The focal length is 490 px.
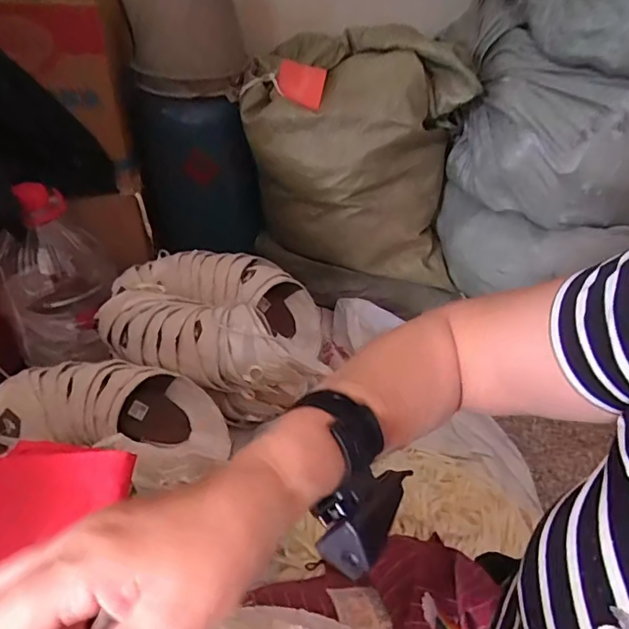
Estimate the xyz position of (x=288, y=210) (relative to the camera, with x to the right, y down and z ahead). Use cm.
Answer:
(-6.2, -24.9, 116.5)

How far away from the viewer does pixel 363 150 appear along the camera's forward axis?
1060mm

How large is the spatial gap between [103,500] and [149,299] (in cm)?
55.1

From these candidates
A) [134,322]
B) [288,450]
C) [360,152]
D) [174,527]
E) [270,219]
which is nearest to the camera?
[174,527]

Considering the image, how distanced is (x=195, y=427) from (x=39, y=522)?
465 millimetres

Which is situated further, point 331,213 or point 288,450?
point 331,213

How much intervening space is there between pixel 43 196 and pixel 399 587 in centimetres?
86.9

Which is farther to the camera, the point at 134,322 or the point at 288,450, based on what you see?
the point at 134,322

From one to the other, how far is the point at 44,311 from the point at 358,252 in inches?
27.86

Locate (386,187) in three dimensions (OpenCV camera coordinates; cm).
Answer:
(17.4, -30.6, 117.1)

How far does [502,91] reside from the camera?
45.54 inches

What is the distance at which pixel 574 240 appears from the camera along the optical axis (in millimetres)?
1112

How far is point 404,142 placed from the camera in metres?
1.116

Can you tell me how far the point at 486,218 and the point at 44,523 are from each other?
1161 mm

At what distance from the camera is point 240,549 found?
0.214m

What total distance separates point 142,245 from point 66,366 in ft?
1.367

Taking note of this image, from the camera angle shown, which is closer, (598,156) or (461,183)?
(598,156)

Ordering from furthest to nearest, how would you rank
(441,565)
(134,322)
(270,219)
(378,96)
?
1. (270,219)
2. (378,96)
3. (134,322)
4. (441,565)

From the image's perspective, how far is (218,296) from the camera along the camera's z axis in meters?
0.983

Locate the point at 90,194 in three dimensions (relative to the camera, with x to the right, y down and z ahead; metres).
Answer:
(-0.480, -0.257, 1.041)

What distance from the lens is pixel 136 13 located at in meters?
1.016

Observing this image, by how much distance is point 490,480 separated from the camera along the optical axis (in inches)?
36.95

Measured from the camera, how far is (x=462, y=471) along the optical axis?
3.098 feet
